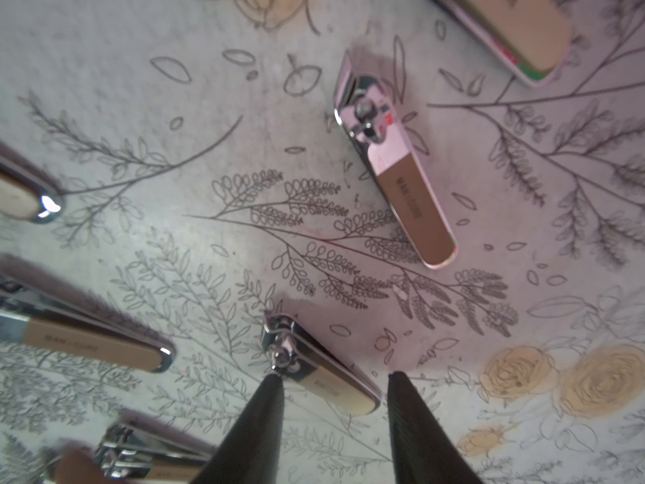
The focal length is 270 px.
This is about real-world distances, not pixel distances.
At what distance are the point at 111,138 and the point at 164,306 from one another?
0.049m

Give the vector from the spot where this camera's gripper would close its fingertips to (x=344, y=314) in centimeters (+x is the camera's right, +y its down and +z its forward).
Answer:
(0.3, -2.6, -0.1)

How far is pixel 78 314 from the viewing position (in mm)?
89

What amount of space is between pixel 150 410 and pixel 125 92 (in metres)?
0.107

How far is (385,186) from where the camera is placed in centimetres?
6.8

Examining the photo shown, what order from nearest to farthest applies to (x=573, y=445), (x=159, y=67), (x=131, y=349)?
(x=159, y=67)
(x=131, y=349)
(x=573, y=445)

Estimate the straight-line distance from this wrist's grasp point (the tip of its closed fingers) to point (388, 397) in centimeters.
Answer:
2.0

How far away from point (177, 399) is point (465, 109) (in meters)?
0.136

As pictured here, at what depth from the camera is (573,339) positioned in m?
0.102

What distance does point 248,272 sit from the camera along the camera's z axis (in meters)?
0.088

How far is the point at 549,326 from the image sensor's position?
9.9cm

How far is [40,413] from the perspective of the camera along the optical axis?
11.1cm

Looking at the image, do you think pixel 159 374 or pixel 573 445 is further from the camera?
pixel 573 445

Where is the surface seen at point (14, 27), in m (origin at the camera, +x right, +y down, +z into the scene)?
(-0.069, -0.045, 0.063)

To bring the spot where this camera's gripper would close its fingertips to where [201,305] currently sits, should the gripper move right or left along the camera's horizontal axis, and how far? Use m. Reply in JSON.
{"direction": "left", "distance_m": 0.045}

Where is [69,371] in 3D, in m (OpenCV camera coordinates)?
(-0.091, 0.044, 0.103)

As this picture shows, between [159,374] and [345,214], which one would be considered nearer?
[345,214]

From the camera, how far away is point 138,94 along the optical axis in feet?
0.225

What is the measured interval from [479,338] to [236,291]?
90 millimetres

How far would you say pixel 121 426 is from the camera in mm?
111

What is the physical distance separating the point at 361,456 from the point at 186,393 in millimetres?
81

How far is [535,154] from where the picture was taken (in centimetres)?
7.5

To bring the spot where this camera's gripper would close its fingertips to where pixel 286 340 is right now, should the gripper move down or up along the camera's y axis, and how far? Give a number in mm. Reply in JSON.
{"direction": "up", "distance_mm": 20}

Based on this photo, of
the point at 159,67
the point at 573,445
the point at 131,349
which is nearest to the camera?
the point at 159,67

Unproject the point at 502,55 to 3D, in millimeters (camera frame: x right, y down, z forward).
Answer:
(43, -42, 63)

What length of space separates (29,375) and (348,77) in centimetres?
14.3

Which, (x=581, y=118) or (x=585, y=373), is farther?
(x=585, y=373)
